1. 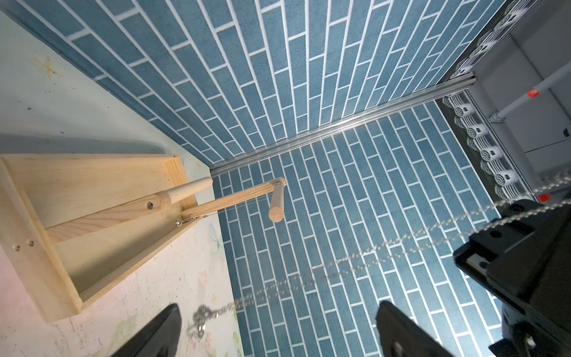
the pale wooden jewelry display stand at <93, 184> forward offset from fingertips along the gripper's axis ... 19.1 cm.
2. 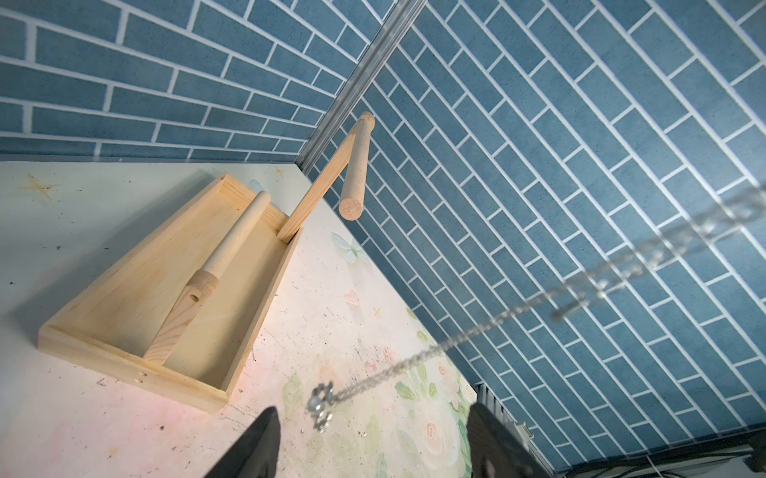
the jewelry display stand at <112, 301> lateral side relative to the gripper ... Left.
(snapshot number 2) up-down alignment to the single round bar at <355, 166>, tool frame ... Up 4.7 cm.
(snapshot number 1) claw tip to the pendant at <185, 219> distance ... 42.0 cm.
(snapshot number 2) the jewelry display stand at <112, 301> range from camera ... 26.7 cm.
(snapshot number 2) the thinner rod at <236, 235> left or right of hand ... Left.
